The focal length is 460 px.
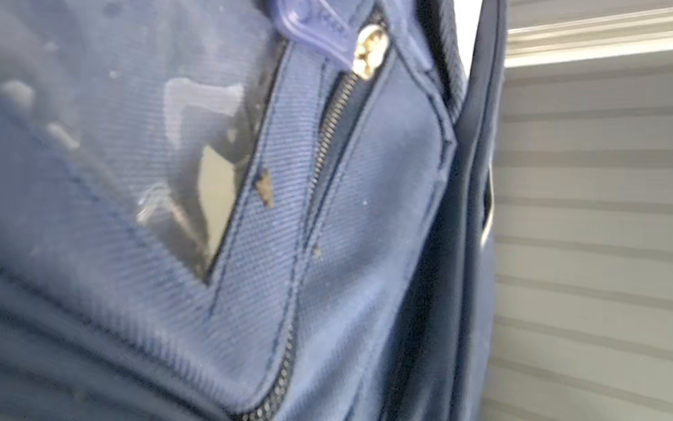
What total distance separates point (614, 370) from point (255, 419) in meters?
0.69

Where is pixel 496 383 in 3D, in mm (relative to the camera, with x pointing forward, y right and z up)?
(734, 218, -232)

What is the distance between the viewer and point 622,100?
0.73m

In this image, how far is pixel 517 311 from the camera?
2.426 ft

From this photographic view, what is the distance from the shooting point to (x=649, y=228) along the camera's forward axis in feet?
2.27

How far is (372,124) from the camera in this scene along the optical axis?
0.454ft

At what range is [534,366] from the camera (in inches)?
28.21

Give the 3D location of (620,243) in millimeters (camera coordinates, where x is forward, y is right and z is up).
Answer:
(703, 358, -39)

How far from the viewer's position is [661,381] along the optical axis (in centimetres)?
65.7

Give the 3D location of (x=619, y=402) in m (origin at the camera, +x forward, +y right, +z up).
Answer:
(0.670, 0.338, -0.223)

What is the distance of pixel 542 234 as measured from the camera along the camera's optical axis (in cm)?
74.5

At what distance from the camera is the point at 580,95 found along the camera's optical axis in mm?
760

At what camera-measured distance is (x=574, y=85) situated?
2.518 feet

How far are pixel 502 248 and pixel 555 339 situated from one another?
5.17 inches

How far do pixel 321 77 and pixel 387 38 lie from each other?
0.136ft
